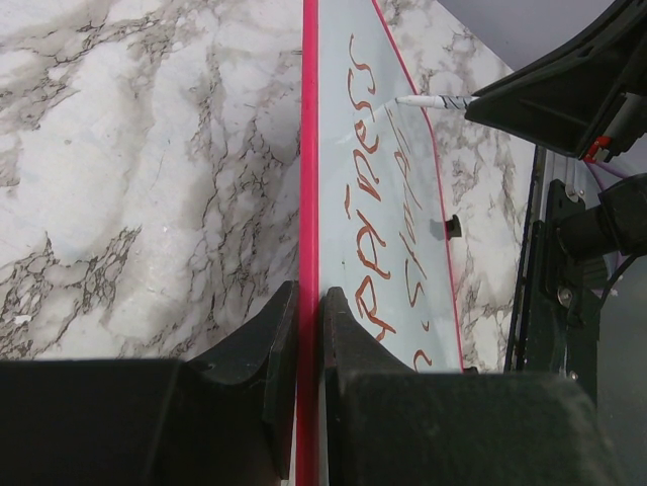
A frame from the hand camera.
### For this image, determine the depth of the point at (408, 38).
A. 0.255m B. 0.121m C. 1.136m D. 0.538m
D. 0.538m

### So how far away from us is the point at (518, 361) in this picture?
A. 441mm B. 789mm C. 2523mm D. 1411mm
A. 441mm

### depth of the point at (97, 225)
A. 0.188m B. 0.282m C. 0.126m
B. 0.282m

